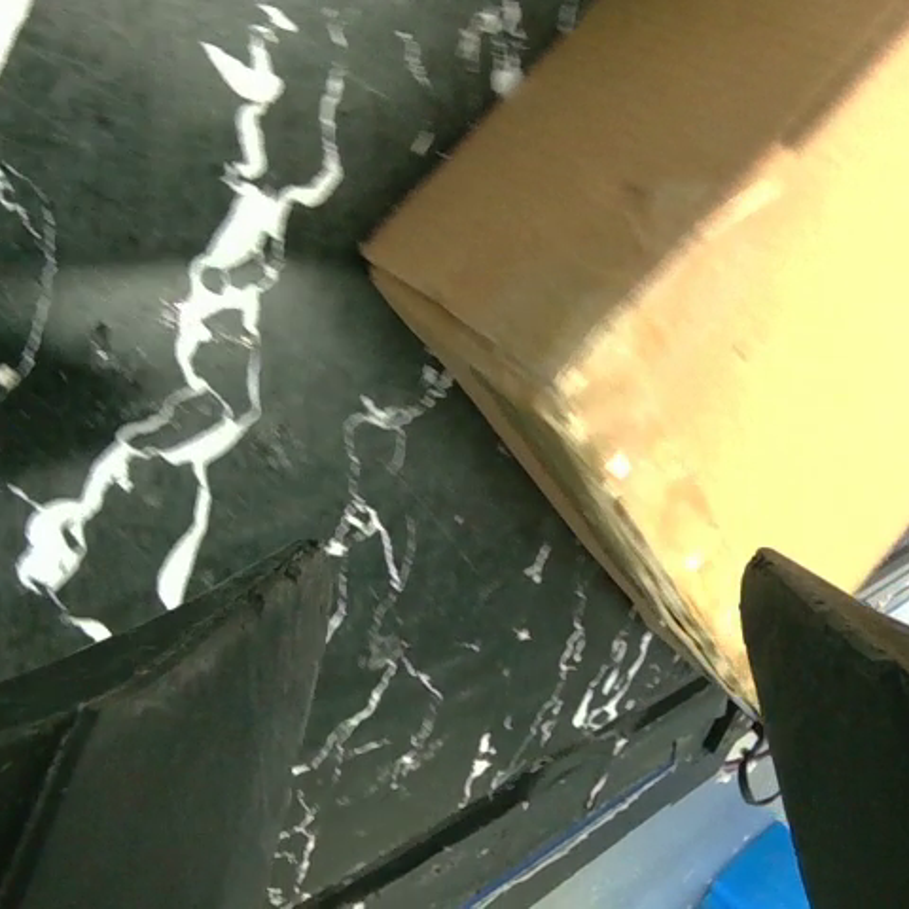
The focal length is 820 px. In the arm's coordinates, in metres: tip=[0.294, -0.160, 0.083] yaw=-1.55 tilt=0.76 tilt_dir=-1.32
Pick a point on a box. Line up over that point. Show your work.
Box: pixel (709, 260)
Where the gripper would land: (337, 398)
Gap right in the picture ~ 0.044 m
Gap up in the picture ~ 0.044 m
Picture right, in the arm's axes = (cos(yaw), sin(yaw)) = (cos(-1.55), sin(-1.55)) = (0.021, -1.000)
Picture up, in the arm's axes = (-sin(yaw), cos(yaw)) = (1.000, 0.021)
Move = gap right * picture right + gap up * picture up = 0.044 * (0.021, -1.000) + 0.044 * (1.000, 0.021) = (0.045, -0.043) m
Goal = tip + move = (0.294, -0.160) + (0.045, -0.043) = (0.339, -0.203) m
Distance to move = sqrt(0.045**2 + (-0.043)**2) = 0.062 m
Already lined up (within 0.02 m)? 0.062 >= 0.02, so no
